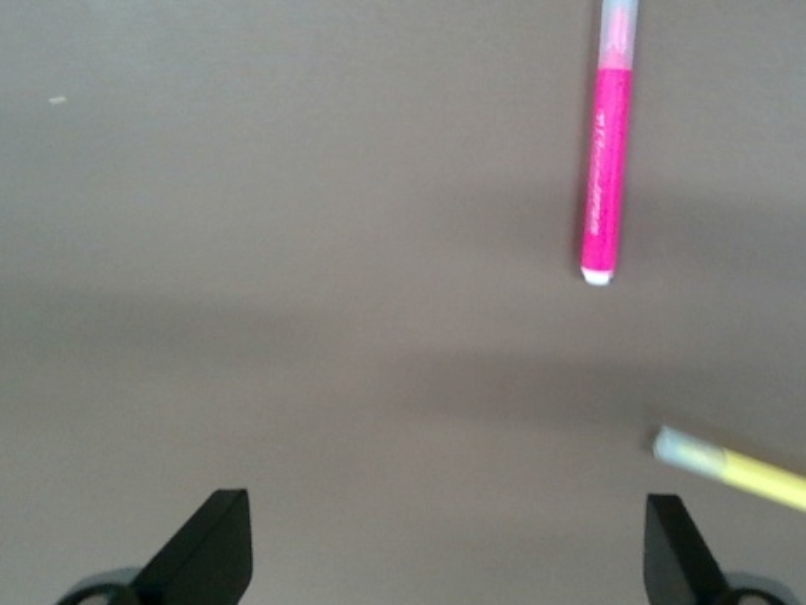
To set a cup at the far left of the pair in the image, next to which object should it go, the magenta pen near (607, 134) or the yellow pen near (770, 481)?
the magenta pen
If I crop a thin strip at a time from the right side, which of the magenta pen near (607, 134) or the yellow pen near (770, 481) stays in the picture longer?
the magenta pen
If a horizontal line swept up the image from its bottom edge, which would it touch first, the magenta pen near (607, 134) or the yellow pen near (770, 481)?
the yellow pen
